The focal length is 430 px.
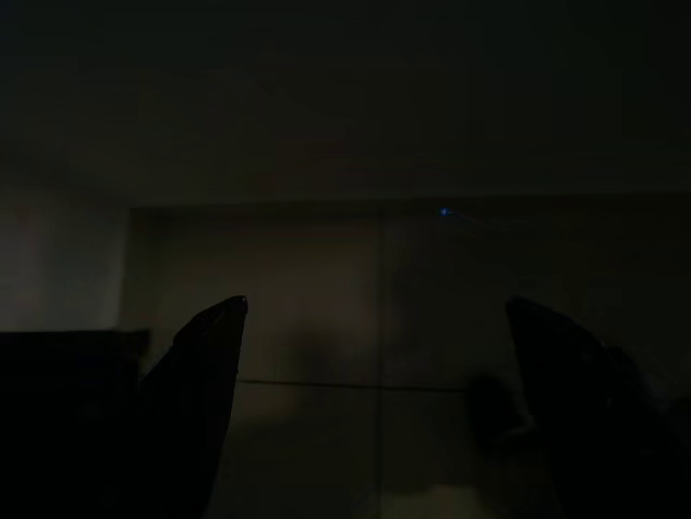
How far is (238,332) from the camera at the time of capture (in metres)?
0.102

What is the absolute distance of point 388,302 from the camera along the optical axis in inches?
25.91

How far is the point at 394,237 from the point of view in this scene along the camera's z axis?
0.672 m

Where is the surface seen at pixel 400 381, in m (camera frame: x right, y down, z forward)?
(0.081, 0.176, 0.636)

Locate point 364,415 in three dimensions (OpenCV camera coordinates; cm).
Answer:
(2.9, 22.7, 63.5)

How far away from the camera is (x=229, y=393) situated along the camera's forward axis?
3.73 inches

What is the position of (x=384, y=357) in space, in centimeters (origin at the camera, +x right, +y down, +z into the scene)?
(6.0, 14.3, 64.6)

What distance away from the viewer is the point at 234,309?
0.330 feet

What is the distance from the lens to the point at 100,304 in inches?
25.02

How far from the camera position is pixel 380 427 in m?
0.632

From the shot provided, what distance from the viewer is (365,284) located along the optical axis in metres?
0.671

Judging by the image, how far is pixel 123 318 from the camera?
26.69 inches
